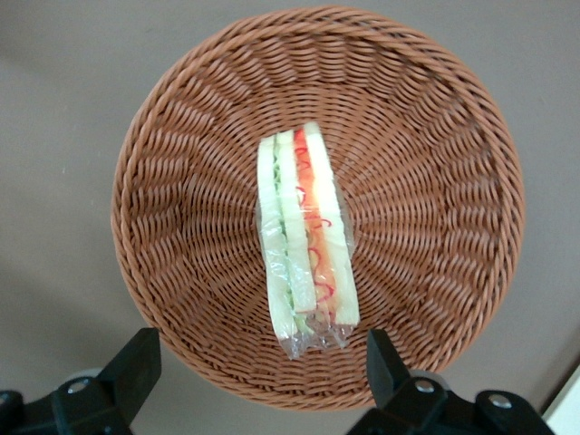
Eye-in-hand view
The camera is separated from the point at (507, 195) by two hundred thirty-four millimetres.
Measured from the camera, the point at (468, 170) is two hundred fifty-five millimetres away.
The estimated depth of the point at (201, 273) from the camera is three hundred six millimetres.
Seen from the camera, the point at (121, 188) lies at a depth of two hundred fifty-four millimetres.
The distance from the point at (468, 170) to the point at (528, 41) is one hundred eighteen millimetres.
